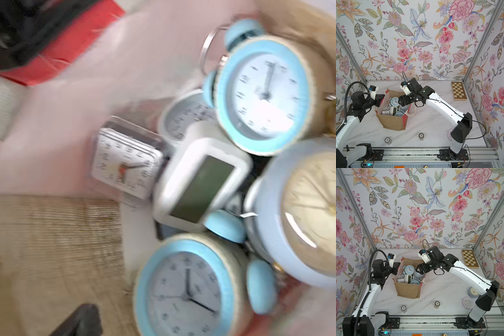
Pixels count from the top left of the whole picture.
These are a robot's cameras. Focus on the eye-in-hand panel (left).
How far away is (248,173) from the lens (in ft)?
0.788

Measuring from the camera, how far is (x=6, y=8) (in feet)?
0.556

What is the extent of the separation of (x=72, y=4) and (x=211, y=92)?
4.68 inches

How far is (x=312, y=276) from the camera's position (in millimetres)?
172

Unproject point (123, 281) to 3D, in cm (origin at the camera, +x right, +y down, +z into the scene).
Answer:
(-3.3, 8.5, 27.6)

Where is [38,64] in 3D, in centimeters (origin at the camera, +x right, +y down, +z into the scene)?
(-7.6, -5.9, 20.6)

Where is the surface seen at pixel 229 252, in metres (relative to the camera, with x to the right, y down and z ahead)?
(0.045, 0.055, 0.225)

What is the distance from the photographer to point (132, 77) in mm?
257

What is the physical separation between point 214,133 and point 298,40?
0.286 ft

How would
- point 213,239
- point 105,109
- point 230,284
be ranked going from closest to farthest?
point 230,284
point 213,239
point 105,109

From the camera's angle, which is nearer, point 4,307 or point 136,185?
point 4,307

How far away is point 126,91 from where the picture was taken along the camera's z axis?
26.8 centimetres

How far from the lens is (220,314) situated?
0.217 m

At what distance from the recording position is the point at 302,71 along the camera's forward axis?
196mm

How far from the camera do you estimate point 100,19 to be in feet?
0.647

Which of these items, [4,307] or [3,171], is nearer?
[4,307]

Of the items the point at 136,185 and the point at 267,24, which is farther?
the point at 136,185

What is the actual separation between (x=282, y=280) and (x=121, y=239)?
0.475ft

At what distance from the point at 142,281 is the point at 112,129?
4.54 inches

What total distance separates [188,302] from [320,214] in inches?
4.48

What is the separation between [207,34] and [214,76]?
0.103 feet

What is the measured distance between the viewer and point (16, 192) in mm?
255

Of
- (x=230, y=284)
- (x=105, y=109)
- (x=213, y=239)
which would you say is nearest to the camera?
(x=230, y=284)
